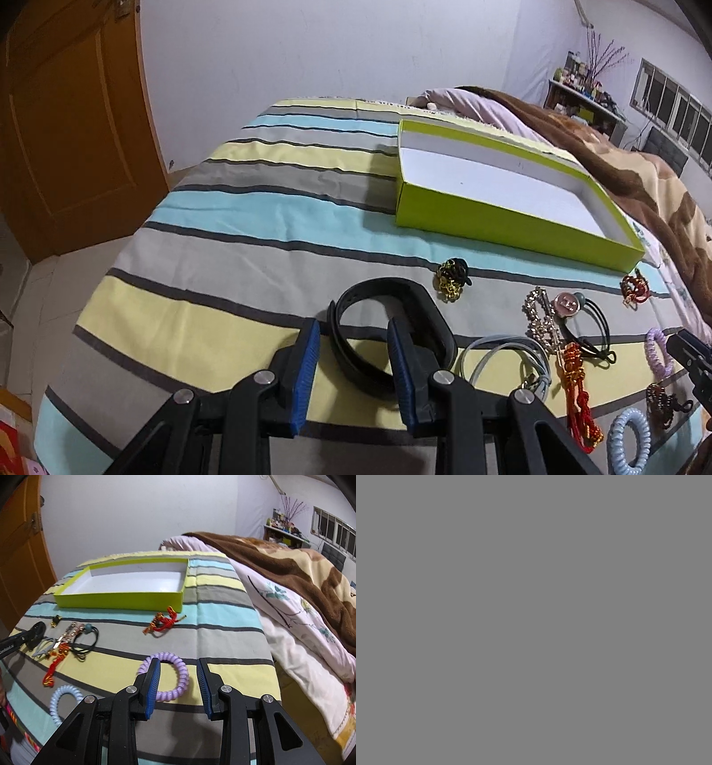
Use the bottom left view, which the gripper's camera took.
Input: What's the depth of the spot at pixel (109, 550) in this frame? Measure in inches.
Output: 44.4 inches
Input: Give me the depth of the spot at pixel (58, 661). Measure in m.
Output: 0.136 meters
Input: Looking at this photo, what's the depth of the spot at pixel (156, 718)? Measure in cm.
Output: 10.2 centimeters
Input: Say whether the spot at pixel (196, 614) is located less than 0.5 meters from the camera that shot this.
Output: Yep
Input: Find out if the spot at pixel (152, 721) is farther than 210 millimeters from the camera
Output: Nope
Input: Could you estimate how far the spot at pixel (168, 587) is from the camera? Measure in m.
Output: 0.258 meters
